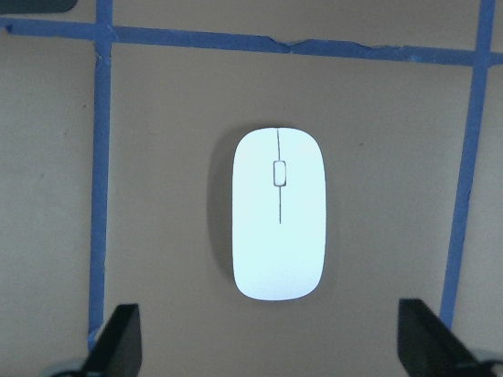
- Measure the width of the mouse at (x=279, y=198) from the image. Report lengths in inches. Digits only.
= 2.2
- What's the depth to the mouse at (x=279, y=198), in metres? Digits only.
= 0.247
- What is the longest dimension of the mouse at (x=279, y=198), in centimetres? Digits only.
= 10.5
